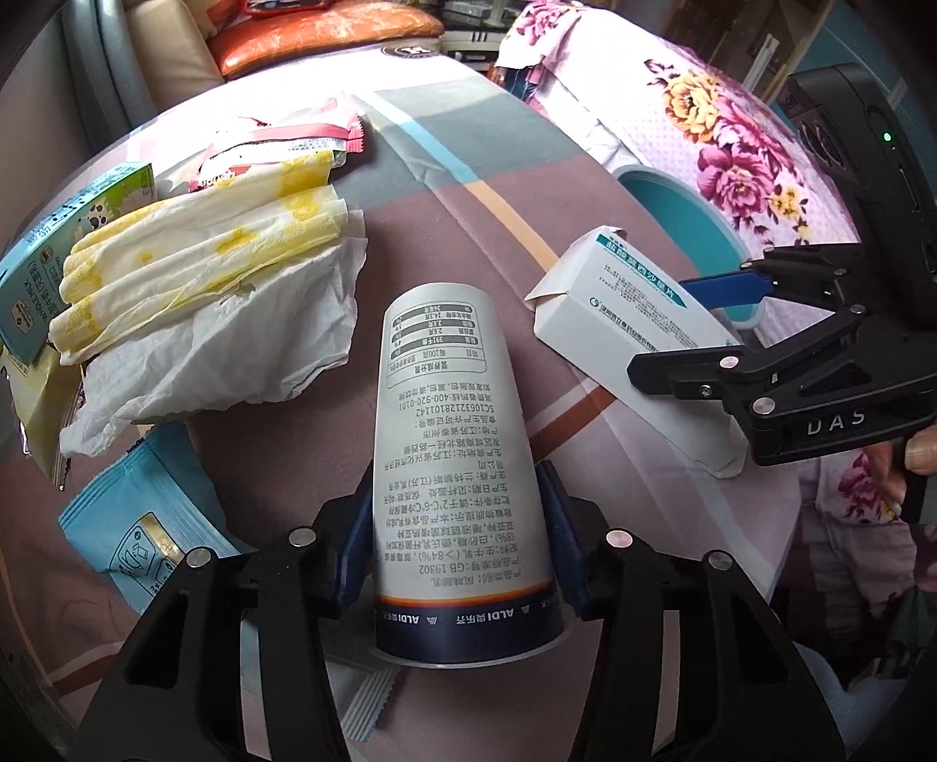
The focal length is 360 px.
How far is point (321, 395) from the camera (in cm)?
13.5
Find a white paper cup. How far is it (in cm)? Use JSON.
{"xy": [451, 445], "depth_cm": 8.8}
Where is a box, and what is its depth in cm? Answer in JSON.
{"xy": [632, 340], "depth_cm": 14.1}
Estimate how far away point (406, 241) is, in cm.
16.9
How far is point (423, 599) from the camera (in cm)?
7.2
